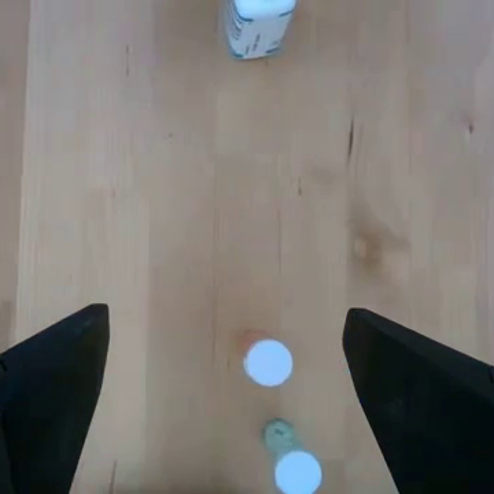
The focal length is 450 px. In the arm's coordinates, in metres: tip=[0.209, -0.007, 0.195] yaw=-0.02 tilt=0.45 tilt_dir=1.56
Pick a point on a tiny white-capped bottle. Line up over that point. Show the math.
Tiny white-capped bottle: pixel (268, 362)
Going straight down, the gripper lands at: (204, 308)
Gap right in the picture ≈ 0.034 m
Gap up in the picture ≈ -0.030 m
Picture right, in the arm's axes = (cos(yaw), sin(yaw)) = (cos(-0.02), sin(-0.02)) = (1.000, -0.020)
Picture up, in the arm's axes = (-sin(yaw), cos(yaw)) = (0.020, 1.000)
Move = gap right * picture right + gap up * picture up = 0.034 * (1.000, -0.020) + (-0.030) * (0.020, 1.000) = (0.033, -0.031) m
New position = tip + move = (0.209, -0.007) + (0.033, -0.031) = (0.242, -0.038) m
Length of the move = sqrt(0.033^2 + (-0.031)^2) = 0.045 m
Lined up before the move (within 0.02 m)? 0.045 >= 0.02, so no
